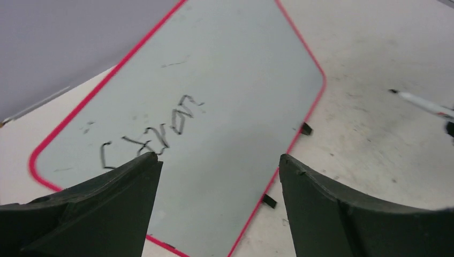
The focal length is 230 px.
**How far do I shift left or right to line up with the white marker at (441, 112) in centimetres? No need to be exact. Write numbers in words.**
right by twenty-one centimetres

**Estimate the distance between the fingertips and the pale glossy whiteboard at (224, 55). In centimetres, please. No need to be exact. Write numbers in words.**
twenty-three centimetres

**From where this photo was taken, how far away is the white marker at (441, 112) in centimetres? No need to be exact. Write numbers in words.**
twenty-one centimetres

